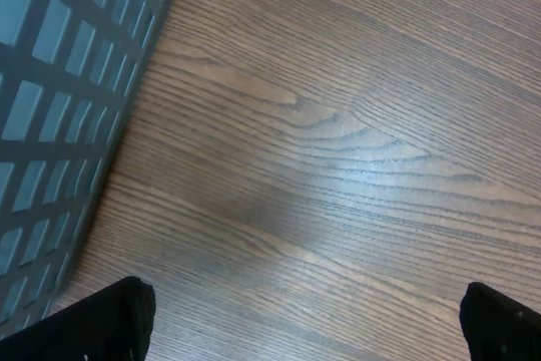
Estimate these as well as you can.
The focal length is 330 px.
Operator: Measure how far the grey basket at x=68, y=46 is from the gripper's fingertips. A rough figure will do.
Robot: 16 centimetres
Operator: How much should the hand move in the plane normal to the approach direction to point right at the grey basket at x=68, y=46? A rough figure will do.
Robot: left: 11 centimetres, then up: 6 centimetres
